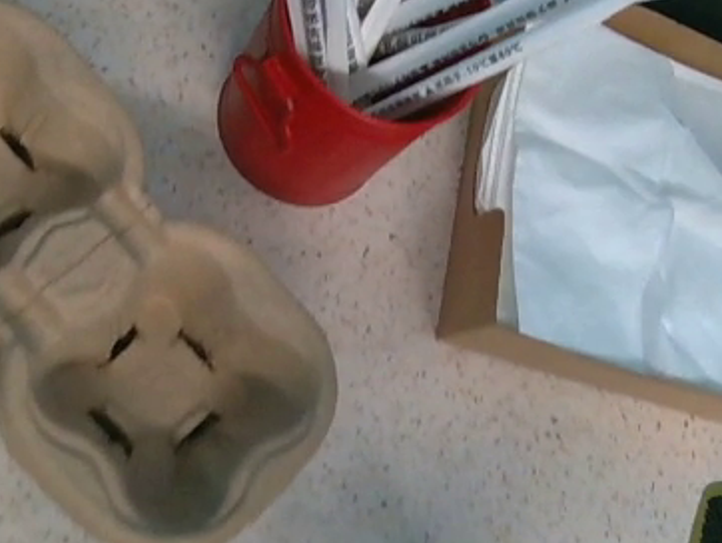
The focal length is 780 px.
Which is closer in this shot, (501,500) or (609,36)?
(501,500)

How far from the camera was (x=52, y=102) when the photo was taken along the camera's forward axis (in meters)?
0.282

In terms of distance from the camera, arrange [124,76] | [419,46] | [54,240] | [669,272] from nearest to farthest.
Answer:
[54,240]
[419,46]
[124,76]
[669,272]

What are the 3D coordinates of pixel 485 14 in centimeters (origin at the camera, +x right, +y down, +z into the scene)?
(5.0, -10.3, 30.9)

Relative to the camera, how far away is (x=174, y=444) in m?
0.302

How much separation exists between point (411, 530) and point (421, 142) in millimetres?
206

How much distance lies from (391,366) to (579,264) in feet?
0.362

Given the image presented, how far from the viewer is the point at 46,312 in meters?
0.259

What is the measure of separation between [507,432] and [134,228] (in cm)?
23.7

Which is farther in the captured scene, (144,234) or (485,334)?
(485,334)

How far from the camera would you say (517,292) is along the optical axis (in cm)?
37.8

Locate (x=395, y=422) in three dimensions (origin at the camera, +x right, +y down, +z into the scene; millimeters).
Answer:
(17, 76, 398)

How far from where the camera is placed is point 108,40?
382 mm

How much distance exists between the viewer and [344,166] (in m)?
0.345

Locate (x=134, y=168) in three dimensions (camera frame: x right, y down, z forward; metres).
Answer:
(-0.084, -0.038, 0.281)

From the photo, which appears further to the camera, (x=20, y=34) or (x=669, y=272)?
(x=669, y=272)

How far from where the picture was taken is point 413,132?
12.09 inches

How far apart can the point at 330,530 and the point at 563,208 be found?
7.90 inches

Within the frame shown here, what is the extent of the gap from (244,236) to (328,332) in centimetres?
6.4

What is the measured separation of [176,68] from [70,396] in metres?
0.189

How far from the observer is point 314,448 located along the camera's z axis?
0.289 meters

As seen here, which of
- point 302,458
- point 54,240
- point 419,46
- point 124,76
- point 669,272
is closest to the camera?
point 54,240

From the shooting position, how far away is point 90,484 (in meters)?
0.249
